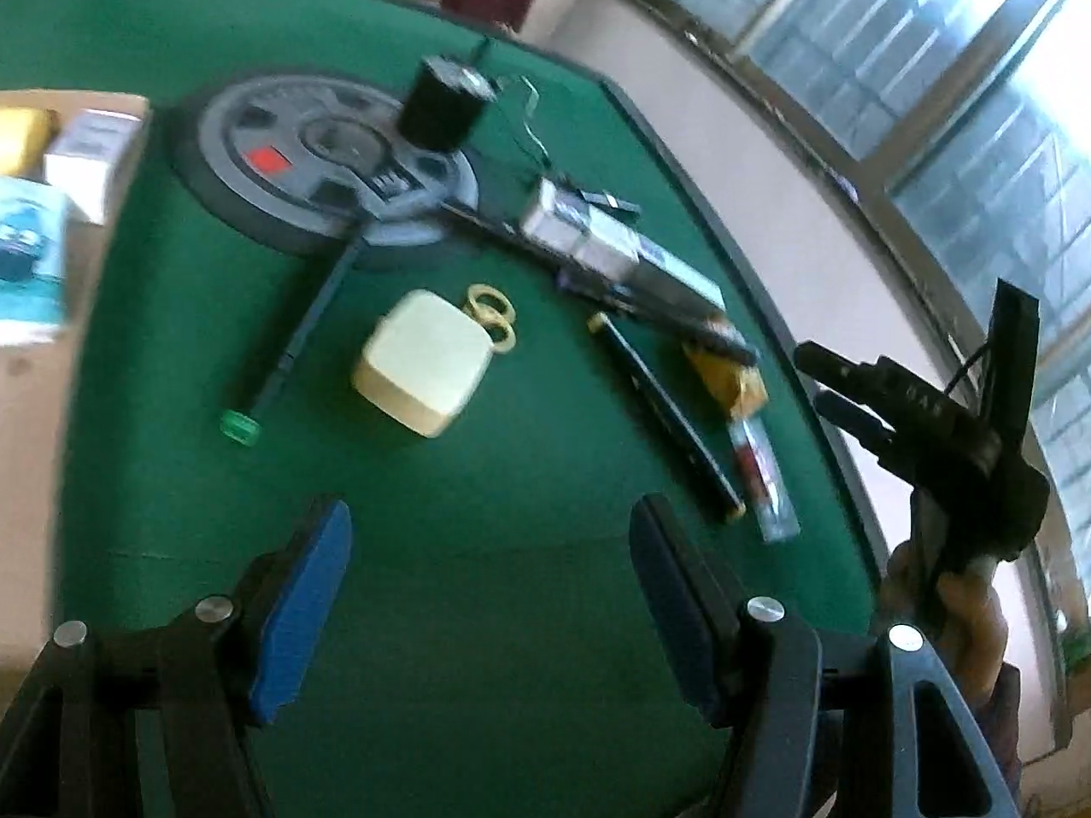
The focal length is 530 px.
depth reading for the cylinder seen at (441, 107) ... 0.318 m
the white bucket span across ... white bucket not found
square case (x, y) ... (422, 363)
